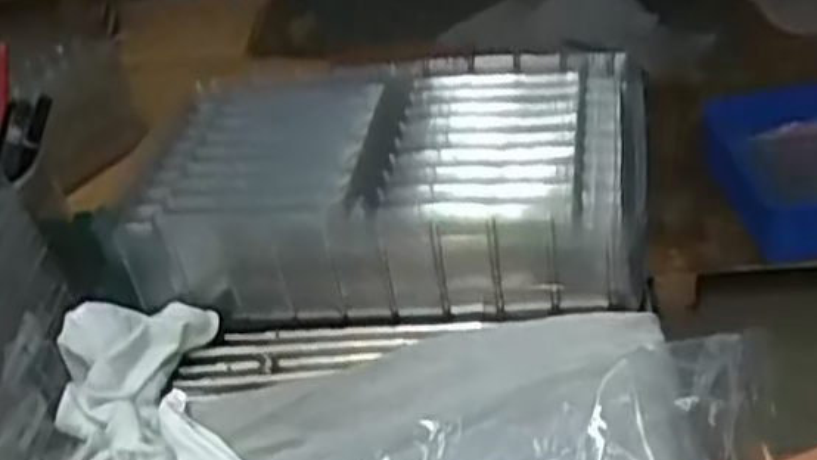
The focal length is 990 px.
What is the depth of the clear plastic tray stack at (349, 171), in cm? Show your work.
Opposite edges: (123, 208), (647, 181)
Real span ≈ 31.7 cm
Span in pixels = √((647 - 123)² + (208 - 181)²) = 525 px
Depth = focal length × real span / span in pixels = 990 × 31.7 / 525 = 59.8 cm
